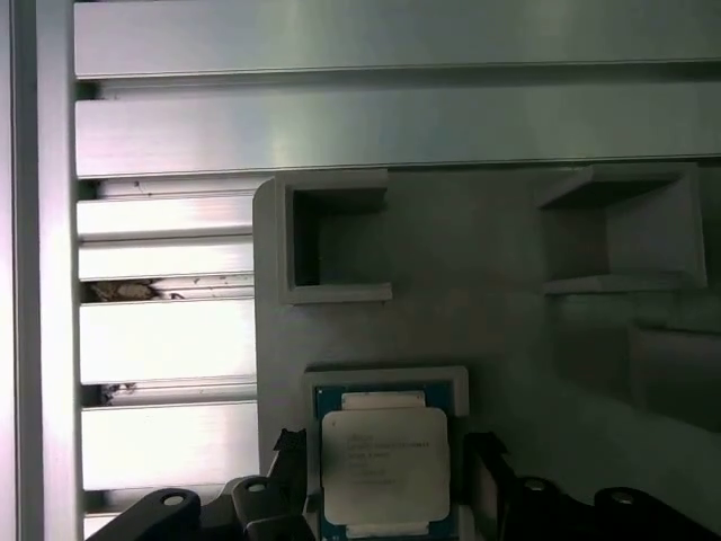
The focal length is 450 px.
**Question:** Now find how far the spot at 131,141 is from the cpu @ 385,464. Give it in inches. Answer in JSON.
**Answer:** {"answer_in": 6.1}

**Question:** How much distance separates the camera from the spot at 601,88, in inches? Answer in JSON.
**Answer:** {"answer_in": 7.0}

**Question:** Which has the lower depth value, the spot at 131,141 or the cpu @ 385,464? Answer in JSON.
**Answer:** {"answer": "cpu @ 385,464"}

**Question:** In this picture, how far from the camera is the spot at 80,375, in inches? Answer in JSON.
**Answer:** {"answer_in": 6.7}

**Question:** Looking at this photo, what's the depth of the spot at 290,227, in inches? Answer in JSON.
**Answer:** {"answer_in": 5.1}

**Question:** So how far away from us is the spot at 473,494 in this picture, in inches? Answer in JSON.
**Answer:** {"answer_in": 5.2}

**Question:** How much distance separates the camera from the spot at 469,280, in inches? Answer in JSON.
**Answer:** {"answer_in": 6.6}

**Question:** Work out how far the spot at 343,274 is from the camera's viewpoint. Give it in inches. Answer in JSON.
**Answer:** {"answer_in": 6.6}

